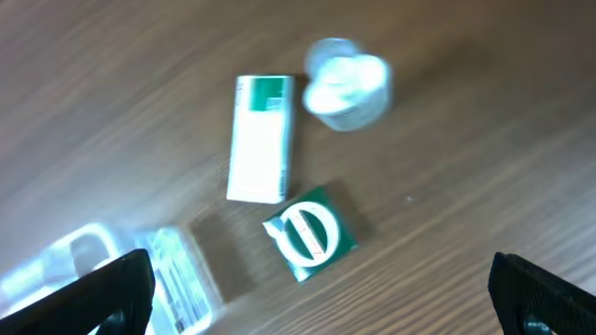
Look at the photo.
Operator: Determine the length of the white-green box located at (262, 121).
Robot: close to 12 centimeters
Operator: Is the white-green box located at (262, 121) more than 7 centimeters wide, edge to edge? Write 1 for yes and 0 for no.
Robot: 0
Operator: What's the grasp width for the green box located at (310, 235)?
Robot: Just about 6 centimeters.
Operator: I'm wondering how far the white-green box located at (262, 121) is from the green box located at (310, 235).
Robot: About 11 centimeters.
